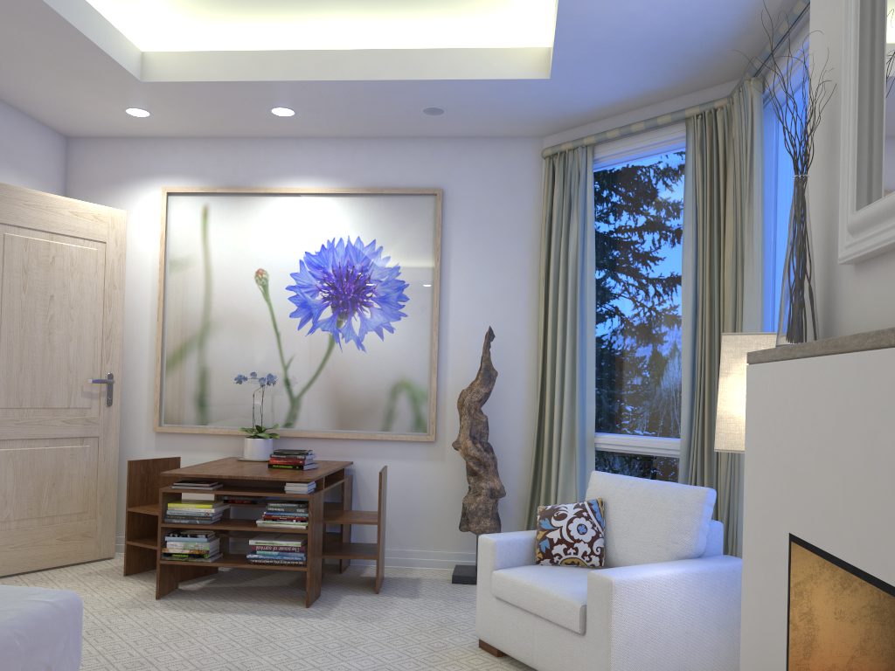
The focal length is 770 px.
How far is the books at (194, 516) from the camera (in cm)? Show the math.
Endpoints: (165, 517), (220, 517)
Actual size ≈ 27.1 cm
Apparent size = 220 - 165 = 55 px
Depth = focal length × actual size / apparent size = 770 × 27.1 / 55 = 379.4 cm
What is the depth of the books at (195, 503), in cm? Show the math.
Endpoints: (168, 503), (224, 504)
Actual size ≈ 27.1 cm
Apparent size = √((224 - 168)² + (504 - 503)²) = 56 px
Depth = focal length × actual size / apparent size = 770 × 27.1 / 56 = 372.6 cm
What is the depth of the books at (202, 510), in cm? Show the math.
Endpoints: (166, 509), (228, 508)
Actual size ≈ 30.0 cm
Apparent size = √((228 - 166)² + (509 - 508)²) = 62 px
Depth = focal length × actual size / apparent size = 770 × 30.0 / 62 = 372.6 cm
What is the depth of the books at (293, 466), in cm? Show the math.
Endpoints: (268, 467), (318, 466)
Actual size ≈ 26.2 cm
Apparent size = √((318 - 268)² + (467 - 466)²) = 50 px
Depth = focal length × actual size / apparent size = 770 × 26.2 / 50 = 403.5 cm
